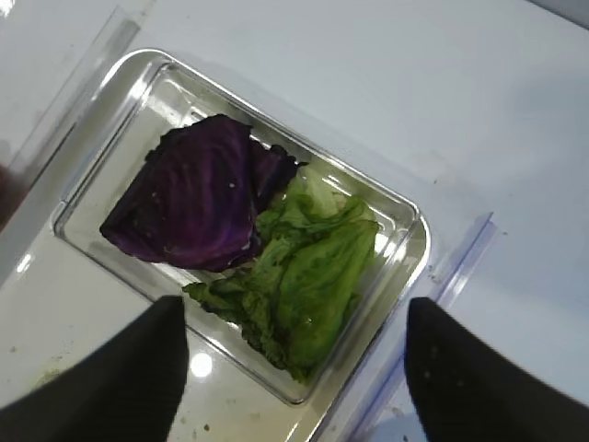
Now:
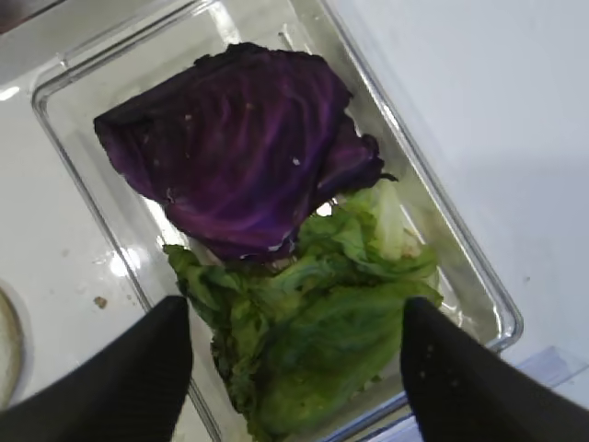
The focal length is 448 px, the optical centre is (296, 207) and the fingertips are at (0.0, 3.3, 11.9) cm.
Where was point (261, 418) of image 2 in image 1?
[293, 361]
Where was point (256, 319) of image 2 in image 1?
[259, 299]
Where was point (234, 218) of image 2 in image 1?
[211, 241]
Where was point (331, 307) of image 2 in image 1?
[300, 264]
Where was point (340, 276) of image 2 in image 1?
[299, 243]
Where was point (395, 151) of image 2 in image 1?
[297, 147]
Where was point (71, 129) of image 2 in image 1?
[88, 243]
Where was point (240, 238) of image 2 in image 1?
[221, 251]
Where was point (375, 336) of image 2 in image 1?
[339, 268]
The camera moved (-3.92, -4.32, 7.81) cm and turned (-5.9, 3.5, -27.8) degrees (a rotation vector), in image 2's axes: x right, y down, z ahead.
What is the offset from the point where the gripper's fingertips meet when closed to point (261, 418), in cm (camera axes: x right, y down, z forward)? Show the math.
In image 1: (293, 361)
Lens distortion: small
Corrected for the turn = (293, 361) rotated by (5.9, -3.5, 27.8) degrees = (208, 289)
Parallax in y = 289 − 418 = -129 px
Pixels from centre = 289 − 207 = 82 px
Depth = (focal length × move down − pixels from centre × move ahead) ÷ parallax = (448 × (-4.32) − 82 × 7.81) ÷ (-129) = (-1935.36 − 640.42) ÷ (-129) = -2575.78 ÷ (-129) = 20.0 cm
Right of the camera = (x − centre x) × depth ÷ focal length = (261 − 296) × 20.0 ÷ 448 = -1.6 cm
Down from the camera = (y − centre y) × depth ÷ focal length = (418 − 207) × 20.0 ÷ 448 = 9.4 cm
Offset = (right, down, depth) − fingertips = (-1.6, 9.4, 20.0) − (0.0, 3.3, 11.9) = (-1.6, 6.1, 8.1) cm
Between the fingers? no
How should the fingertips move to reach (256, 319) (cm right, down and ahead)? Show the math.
In image 1: (259, 299)
Lens distortion: small
Corrected for the turn = (259, 299) rotated by (5.9, -3.5, 27.8) degrees = (205, 220)
Parallax in y = 220 − 319 = -99 px
Pixels from centre = 220 − 207 = 13 px
Depth = (focal length × move down − pixels from centre × move ahead) ÷ parallax = (448 × (-4.32) − 13 × 7.81) ÷ (-99) = (-1935.36 − 101.53) ÷ (-99) = -2036.89 ÷ (-99) = 20.6 cm
Right of the camera = (x − centre x) × depth ÷ focal length = (256 − 296) × 20.6 ÷ 448 = -1.8 cm
Down from the camera = (y − centre y) × depth ÷ focal length = (319 − 207) × 20.6 ÷ 448 = 5.2 cm
Offset = (right, down, depth) − fingertips = (-1.8, 5.2, 20.6) − (0.0, 3.3, 11.9) = (-1.8, 1.9, 8.7) cm
Between the fingers? no
